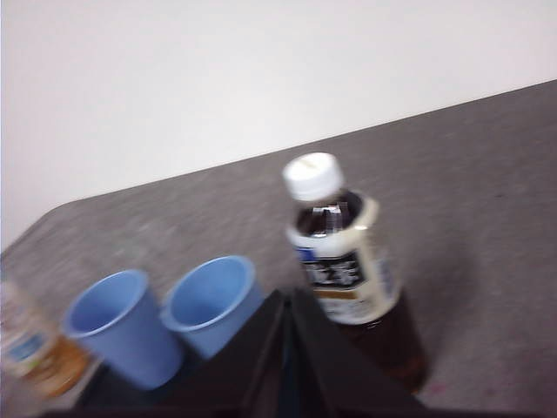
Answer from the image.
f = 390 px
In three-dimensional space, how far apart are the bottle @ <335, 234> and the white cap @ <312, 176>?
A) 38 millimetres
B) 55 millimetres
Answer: A)
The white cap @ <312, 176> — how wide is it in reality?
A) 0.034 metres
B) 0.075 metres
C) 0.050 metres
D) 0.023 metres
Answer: A)
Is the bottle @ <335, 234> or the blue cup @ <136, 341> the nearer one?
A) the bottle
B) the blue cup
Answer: A)
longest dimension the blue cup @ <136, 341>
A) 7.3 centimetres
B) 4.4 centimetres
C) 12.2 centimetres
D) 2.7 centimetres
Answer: C)
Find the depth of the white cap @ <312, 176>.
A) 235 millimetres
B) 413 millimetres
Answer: A)
